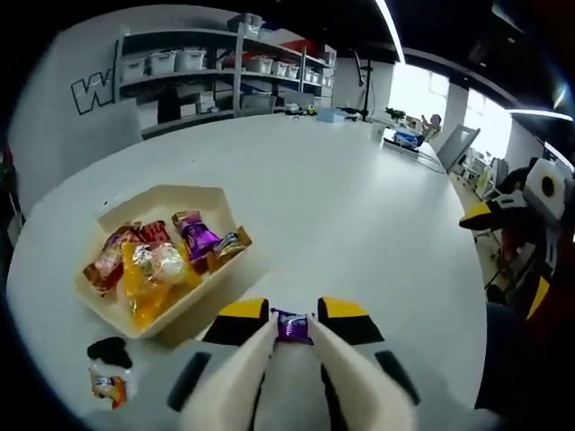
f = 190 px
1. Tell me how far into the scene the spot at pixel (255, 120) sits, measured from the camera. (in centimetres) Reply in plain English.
The spot at pixel (255, 120) sits 95.7 centimetres from the camera.
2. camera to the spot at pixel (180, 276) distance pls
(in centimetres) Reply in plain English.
From where the picture was taken, the spot at pixel (180, 276) is about 12.8 centimetres away.
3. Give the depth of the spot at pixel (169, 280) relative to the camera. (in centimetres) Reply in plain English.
The spot at pixel (169, 280) has a depth from the camera of 12.1 centimetres.
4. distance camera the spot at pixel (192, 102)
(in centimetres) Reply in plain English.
The distance between the lens and the spot at pixel (192, 102) is 186.9 centimetres.
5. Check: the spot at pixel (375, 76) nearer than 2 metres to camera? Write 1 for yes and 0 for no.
0
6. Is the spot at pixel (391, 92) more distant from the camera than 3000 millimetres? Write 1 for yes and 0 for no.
1
